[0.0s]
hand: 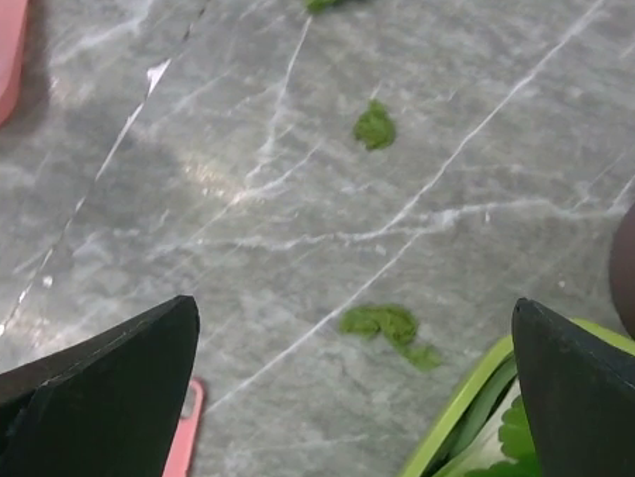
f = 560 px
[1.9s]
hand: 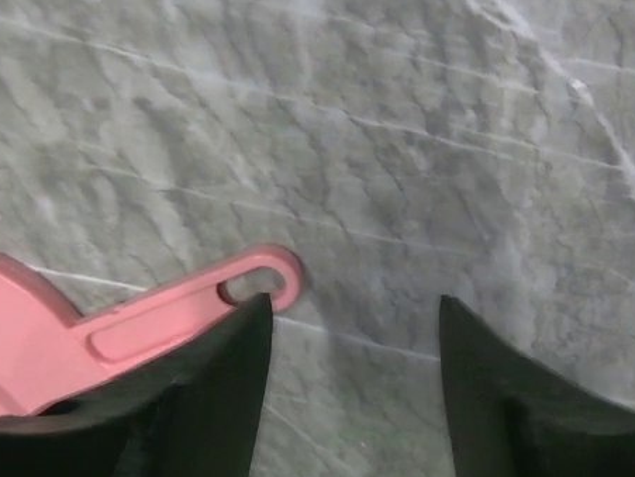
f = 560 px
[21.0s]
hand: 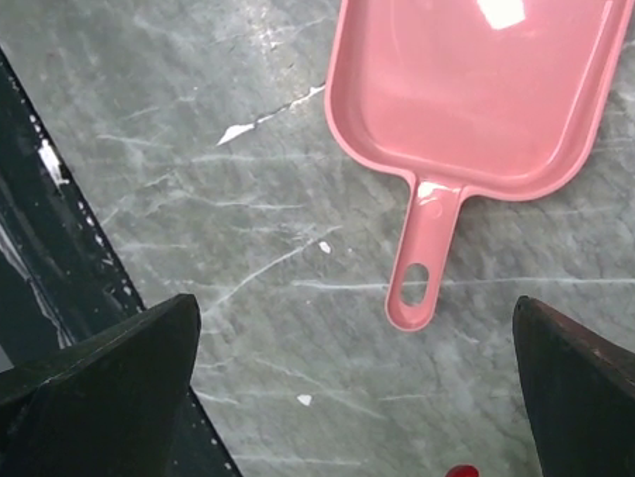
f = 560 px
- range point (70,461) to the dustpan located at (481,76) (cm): 27
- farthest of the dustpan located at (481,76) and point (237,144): point (237,144)
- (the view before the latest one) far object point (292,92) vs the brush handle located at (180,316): brush handle located at (180,316)
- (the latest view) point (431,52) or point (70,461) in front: point (70,461)
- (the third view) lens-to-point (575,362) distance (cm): 10
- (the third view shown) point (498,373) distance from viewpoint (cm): 33
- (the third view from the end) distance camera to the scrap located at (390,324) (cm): 39
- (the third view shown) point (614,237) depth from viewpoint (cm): 29
